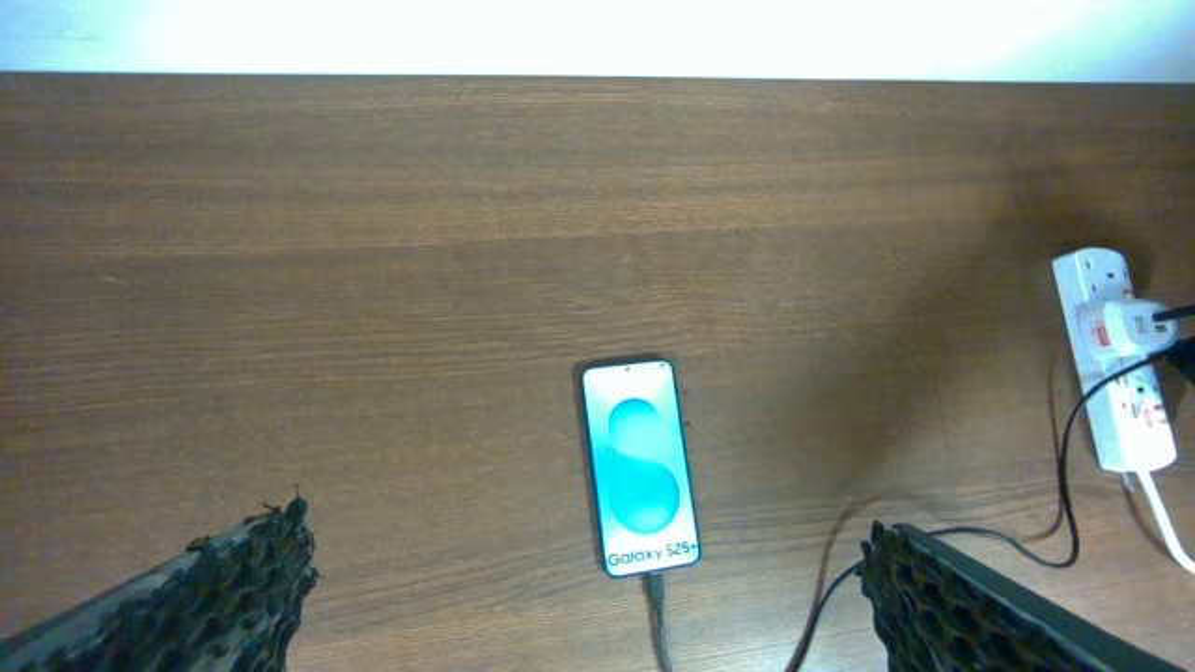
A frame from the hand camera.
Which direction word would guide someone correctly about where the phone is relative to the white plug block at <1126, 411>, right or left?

left

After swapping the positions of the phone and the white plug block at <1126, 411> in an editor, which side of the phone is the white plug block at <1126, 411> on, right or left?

left

